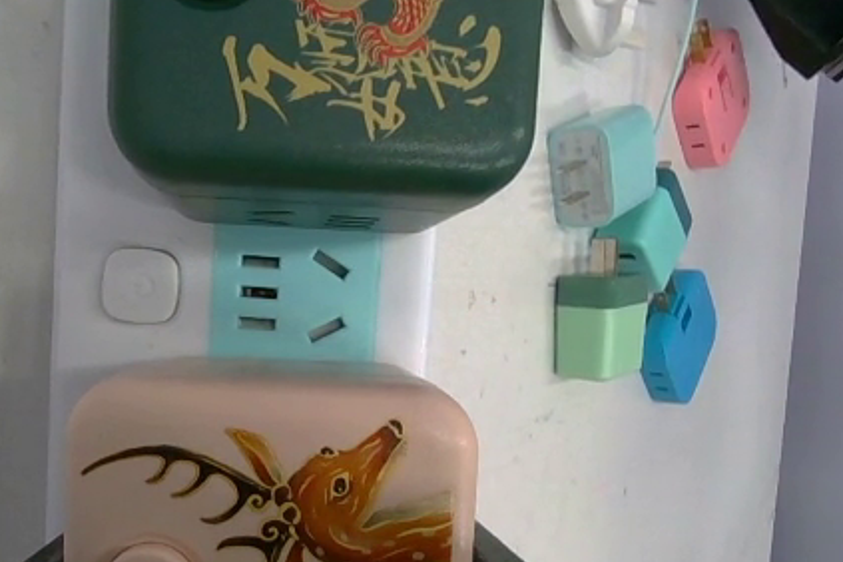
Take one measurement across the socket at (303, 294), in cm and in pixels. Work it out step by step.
True size ≈ 3.1 cm
Opposite edges: (214, 290), (377, 298)
Size in the image = √((377 - 214)² + (298 - 290)²) = 163 px
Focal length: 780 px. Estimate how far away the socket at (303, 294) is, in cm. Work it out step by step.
Distance = focal length · true size / size in the image = 780 · 3.1 / 163 = 14.8 cm
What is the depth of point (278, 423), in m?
0.098
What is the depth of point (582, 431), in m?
0.372
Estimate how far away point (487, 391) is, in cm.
30.9
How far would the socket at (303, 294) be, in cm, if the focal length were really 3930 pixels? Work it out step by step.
Distance = focal length · true size / size in the image = 3930 · 3.1 / 163 = 74.7 cm
